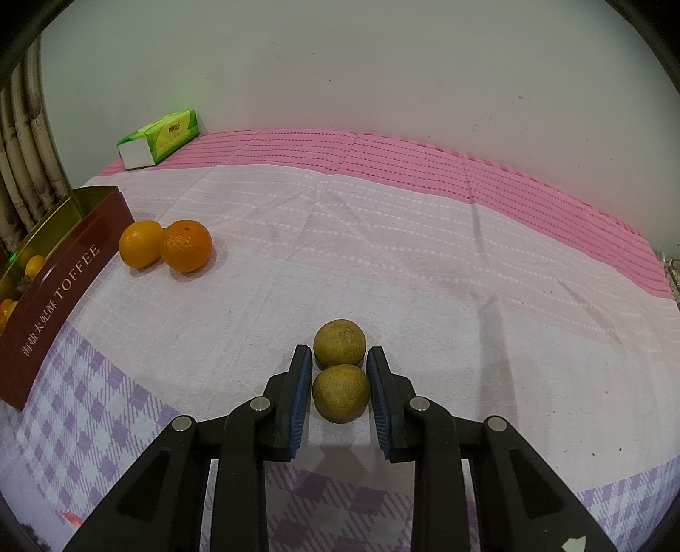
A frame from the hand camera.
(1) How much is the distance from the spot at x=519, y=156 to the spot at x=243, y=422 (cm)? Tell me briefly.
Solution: Around 44.4cm.
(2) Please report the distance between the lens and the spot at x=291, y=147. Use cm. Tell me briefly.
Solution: About 31.0cm from the camera.
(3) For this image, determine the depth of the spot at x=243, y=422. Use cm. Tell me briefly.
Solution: Depth: 6.8cm.
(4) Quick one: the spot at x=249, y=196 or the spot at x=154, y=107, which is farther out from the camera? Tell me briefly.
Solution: The spot at x=154, y=107, it's more distant.
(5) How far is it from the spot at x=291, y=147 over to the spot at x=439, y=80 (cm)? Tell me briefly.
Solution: Estimated: 22.8cm.
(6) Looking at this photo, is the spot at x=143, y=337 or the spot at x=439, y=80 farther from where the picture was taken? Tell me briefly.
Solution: The spot at x=439, y=80 is farther.
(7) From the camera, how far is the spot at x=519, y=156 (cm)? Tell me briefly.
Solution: It's 28.9cm away.
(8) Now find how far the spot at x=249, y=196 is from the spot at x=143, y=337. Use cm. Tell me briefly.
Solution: That's roughly 16.0cm.
